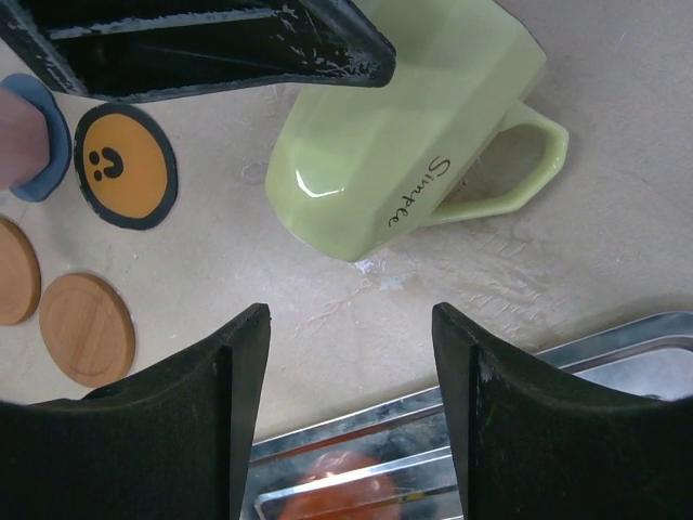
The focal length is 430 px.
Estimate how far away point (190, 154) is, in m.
0.27
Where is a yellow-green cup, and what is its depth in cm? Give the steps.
Pixel: (379, 142)
Edge pixels: (271, 157), (539, 72)
Size in pixels = √((539 − 271)² + (157 − 72)²) = 281 px
Actual size ≈ 10.8 cm
Distance = focal length × actual size ÷ size in pixels = 430 × 10.8 ÷ 281 = 16.5 cm
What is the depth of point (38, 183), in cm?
31.3
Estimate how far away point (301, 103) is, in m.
0.16
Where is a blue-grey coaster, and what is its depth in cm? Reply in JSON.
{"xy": [59, 150], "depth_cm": 30.1}
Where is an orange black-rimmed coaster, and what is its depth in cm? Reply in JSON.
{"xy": [125, 165], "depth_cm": 28.6}
